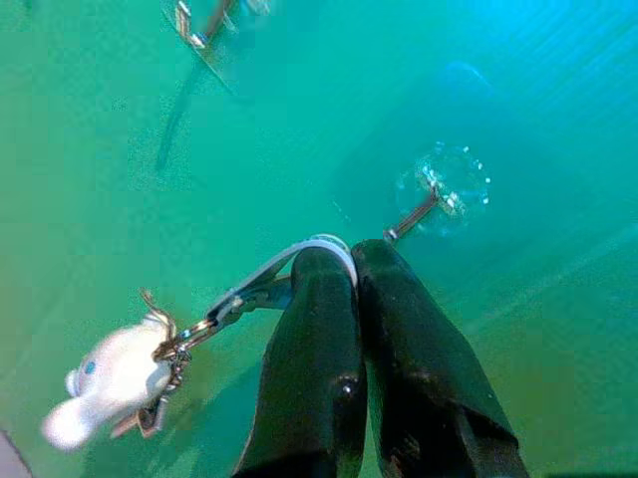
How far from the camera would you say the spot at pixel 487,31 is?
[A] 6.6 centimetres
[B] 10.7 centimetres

B

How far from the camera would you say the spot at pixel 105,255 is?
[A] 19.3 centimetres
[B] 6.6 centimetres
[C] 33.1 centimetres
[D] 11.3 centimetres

A

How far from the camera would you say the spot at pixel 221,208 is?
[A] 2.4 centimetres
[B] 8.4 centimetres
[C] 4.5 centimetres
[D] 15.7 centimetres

D

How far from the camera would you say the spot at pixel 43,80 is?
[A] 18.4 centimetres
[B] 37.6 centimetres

A

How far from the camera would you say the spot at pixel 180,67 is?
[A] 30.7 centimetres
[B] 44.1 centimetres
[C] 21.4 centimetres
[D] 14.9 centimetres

D

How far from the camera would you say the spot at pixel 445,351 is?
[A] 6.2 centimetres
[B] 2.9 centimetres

A

